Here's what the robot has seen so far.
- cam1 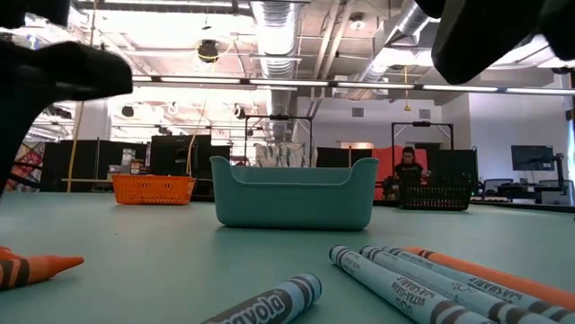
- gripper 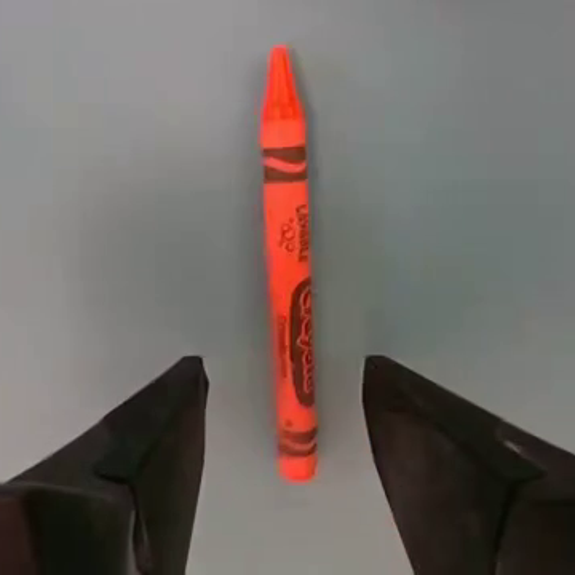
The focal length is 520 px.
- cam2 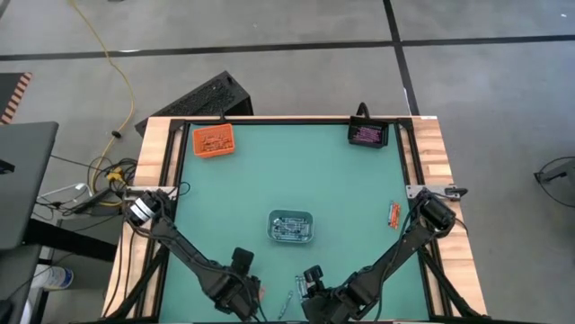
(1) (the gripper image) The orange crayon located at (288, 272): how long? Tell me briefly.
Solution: Roughly 0.090 meters.
